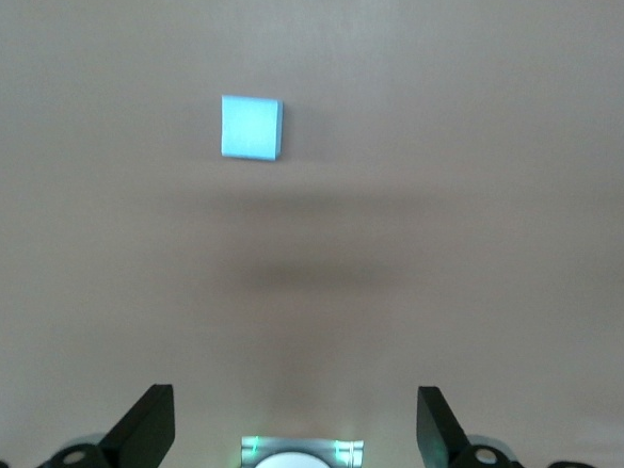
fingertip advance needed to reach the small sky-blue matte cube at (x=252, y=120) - 29.5 cm.
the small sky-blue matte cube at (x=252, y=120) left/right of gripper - Left.
